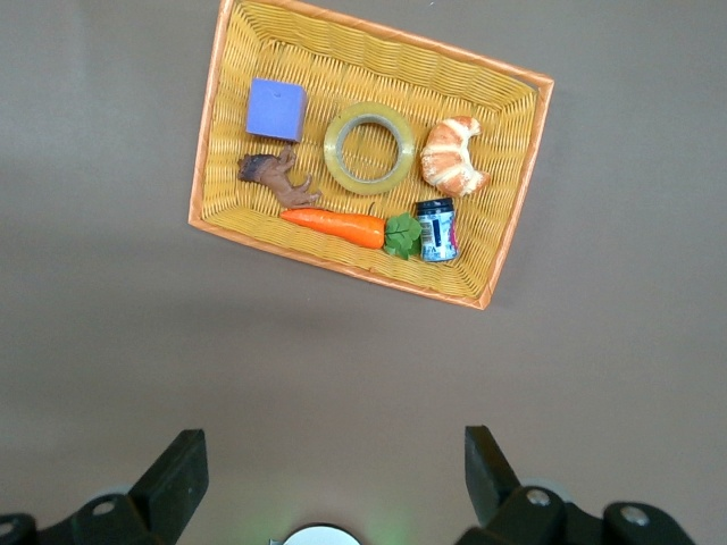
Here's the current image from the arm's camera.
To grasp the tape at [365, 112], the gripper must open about 4.4 inches.
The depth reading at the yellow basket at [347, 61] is 21.8 inches.
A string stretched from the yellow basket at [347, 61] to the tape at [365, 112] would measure 3.1 inches.
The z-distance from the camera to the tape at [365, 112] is 21.0 inches.
